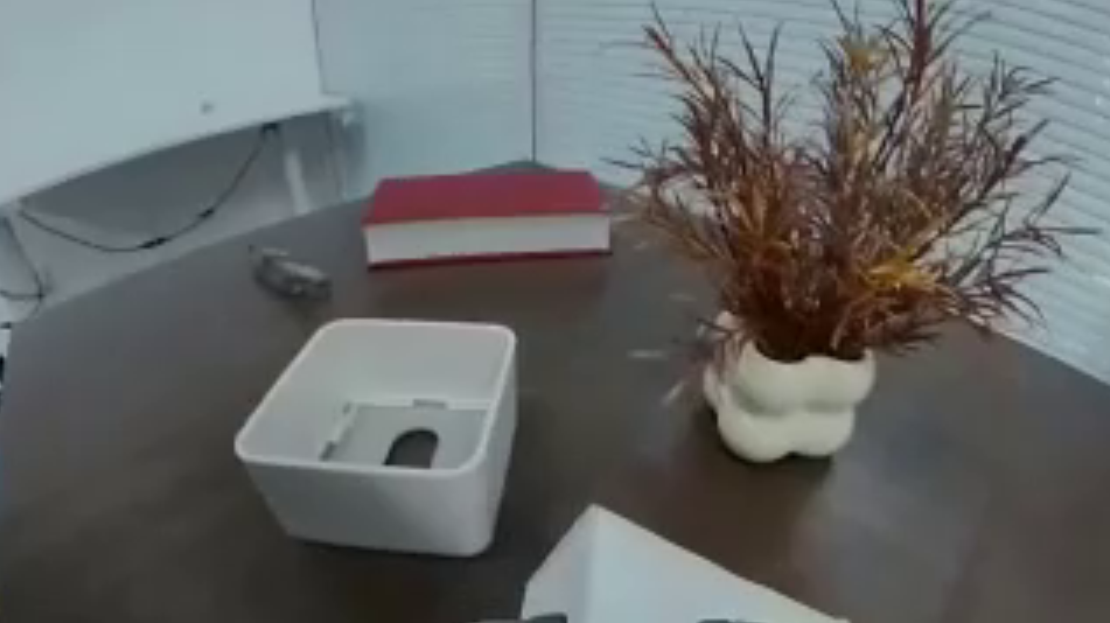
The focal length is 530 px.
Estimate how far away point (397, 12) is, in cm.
109.5
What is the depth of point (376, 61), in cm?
123.0
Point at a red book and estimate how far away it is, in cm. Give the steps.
Pixel: (481, 211)
Opposite edges: (367, 224), (605, 207)
Size in pixels = sqrt((605 - 367)^2 + (224 - 207)^2) = 239 px
Physical size: about 25.0 cm
Depth = focal length * physical size / size in pixels = 530 * 25.0 / 239 = 55.4 cm
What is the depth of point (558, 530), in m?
0.273
